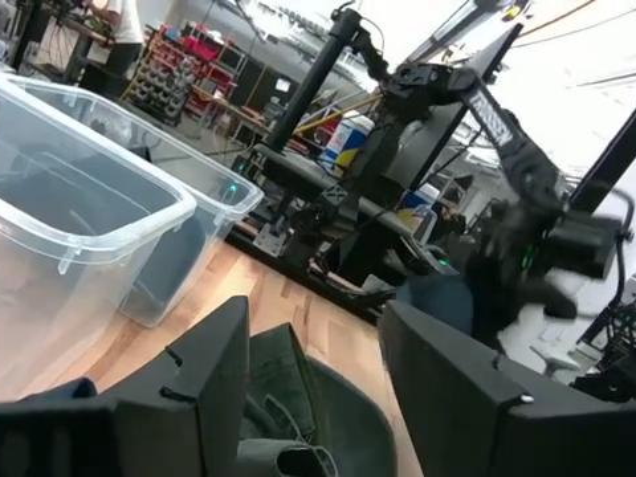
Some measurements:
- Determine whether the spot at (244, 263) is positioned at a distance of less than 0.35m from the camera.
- no
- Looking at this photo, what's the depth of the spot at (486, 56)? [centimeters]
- about 94cm
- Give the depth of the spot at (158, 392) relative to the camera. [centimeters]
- about 6cm
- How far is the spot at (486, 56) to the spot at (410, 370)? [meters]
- about 1.00m
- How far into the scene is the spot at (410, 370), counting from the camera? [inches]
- about 4in
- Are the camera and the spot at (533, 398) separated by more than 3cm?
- yes
